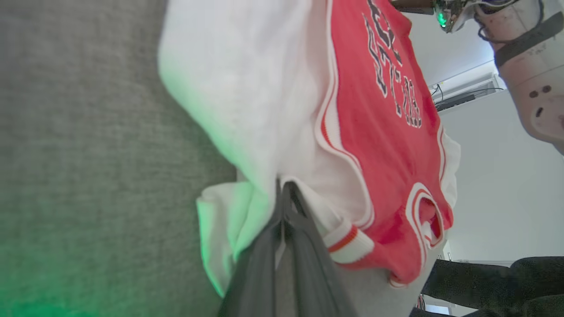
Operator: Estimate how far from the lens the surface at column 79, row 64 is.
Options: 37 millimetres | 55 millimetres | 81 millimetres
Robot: 55 millimetres
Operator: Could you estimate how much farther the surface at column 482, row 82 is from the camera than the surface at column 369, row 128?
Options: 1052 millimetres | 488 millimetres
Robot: 1052 millimetres
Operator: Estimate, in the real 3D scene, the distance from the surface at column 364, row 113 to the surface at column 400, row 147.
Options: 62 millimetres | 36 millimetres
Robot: 62 millimetres
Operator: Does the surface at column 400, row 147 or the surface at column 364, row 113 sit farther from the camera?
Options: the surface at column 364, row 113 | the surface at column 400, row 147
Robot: the surface at column 400, row 147
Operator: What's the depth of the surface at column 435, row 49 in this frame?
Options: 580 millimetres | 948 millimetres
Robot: 948 millimetres
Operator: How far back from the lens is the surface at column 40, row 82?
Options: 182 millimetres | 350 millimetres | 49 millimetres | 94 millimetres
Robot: 49 millimetres
